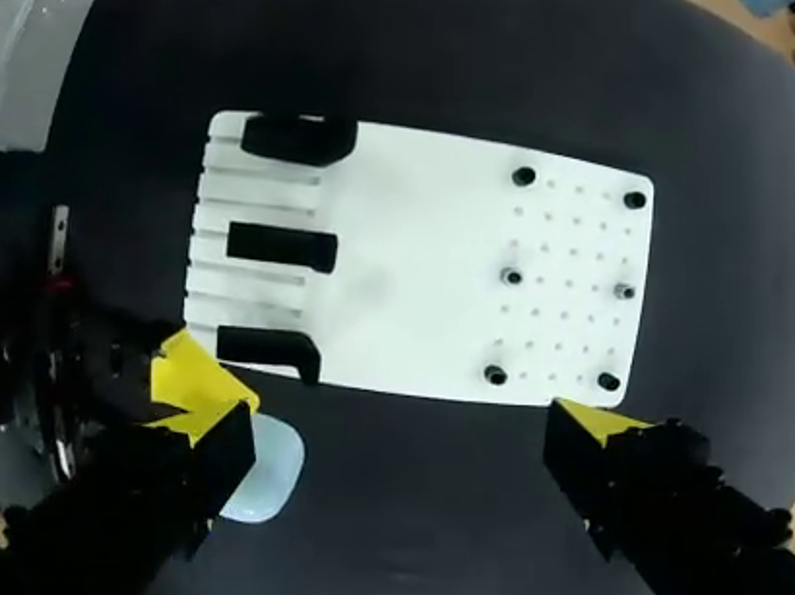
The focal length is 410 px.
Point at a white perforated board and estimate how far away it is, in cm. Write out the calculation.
Location: (417, 313)
Opposite edges: (398, 392), (438, 135)
Apparent size = √((438 - 398)² + (392 - 135)²) = 260 px
Real size ≈ 15.7 cm
Depth = focal length × real size / apparent size = 410 × 15.7 / 260 = 24.8 cm
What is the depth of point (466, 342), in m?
0.241
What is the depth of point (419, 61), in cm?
24.2
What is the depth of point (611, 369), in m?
0.245
